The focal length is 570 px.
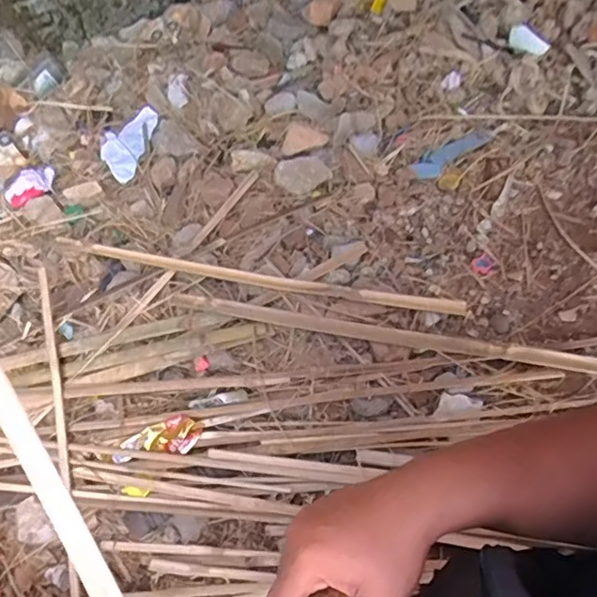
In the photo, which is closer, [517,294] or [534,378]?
[534,378]

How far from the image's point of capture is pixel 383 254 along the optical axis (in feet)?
3.420

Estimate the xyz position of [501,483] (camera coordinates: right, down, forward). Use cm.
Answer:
(13.3, 12.1, 36.5)

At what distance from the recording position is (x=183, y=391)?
3.051 feet

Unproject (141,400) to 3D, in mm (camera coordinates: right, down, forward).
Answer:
(-257, 167, 921)

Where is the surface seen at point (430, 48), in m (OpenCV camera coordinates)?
(0.276, -0.518, 1.282)

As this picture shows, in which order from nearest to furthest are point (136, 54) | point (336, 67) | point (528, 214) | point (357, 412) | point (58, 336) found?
point (357, 412)
point (58, 336)
point (528, 214)
point (336, 67)
point (136, 54)

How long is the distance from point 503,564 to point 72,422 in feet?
2.477

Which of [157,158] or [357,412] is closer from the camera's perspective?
[357,412]

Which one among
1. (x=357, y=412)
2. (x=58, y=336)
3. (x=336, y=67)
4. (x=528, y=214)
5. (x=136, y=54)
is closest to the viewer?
(x=357, y=412)

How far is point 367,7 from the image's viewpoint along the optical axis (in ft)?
4.841

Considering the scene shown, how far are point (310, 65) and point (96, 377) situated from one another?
81.6 centimetres

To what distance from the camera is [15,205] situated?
3.744 ft

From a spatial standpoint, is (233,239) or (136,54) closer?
(233,239)

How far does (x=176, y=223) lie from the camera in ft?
3.647

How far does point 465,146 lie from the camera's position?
1.175 metres

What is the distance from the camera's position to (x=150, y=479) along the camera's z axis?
2.732 feet

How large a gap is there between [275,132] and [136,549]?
0.824m

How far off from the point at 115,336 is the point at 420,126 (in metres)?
0.726

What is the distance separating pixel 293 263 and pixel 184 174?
31.0 cm

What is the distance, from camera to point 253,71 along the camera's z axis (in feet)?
4.286

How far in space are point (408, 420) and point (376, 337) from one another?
14.4cm

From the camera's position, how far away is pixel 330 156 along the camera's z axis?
1.148 metres
